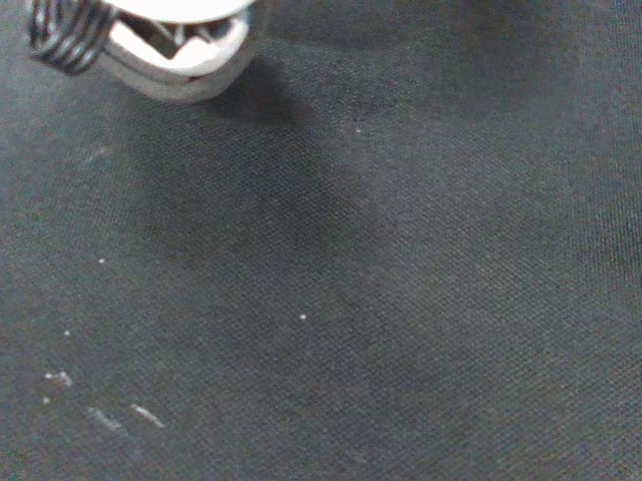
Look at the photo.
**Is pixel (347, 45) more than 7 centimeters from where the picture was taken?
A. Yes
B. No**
A

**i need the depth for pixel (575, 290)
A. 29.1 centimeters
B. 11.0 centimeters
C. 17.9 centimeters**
B

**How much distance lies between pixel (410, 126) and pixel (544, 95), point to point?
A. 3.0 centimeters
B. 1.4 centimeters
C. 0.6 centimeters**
A

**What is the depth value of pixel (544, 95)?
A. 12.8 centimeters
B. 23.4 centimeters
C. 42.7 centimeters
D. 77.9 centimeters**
A

